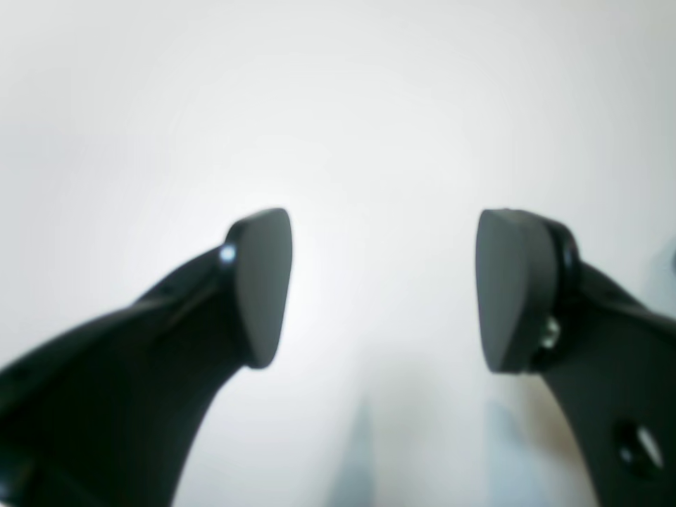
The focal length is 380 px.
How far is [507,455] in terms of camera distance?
7.16 inches

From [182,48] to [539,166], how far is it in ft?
0.89

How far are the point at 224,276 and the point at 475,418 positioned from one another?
164 mm

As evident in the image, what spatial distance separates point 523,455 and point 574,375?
0.455 ft

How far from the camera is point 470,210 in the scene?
24.1 centimetres

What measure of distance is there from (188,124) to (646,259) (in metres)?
0.31

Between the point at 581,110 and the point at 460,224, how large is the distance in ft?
0.47

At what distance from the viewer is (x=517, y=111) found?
0.27m

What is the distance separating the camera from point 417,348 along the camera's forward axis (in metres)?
0.21

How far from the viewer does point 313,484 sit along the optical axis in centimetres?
18.4

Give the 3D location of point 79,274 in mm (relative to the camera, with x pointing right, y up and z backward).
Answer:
(-139, -12, -227)

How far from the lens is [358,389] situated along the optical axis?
0.657 ft

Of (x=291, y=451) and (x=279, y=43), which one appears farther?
(x=279, y=43)

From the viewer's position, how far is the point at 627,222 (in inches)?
9.05

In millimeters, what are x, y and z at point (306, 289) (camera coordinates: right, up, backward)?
(-17, -21, -225)

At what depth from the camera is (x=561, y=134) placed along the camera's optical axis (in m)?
0.26

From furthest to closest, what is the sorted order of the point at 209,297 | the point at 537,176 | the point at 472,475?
the point at 537,176 > the point at 472,475 > the point at 209,297

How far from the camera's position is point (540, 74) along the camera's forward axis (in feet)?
0.94

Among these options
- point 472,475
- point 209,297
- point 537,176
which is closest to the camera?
point 209,297

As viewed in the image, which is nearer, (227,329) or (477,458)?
(227,329)

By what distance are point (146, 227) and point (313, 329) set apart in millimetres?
114

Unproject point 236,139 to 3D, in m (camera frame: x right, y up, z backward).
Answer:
(-0.065, 0.075, -0.263)
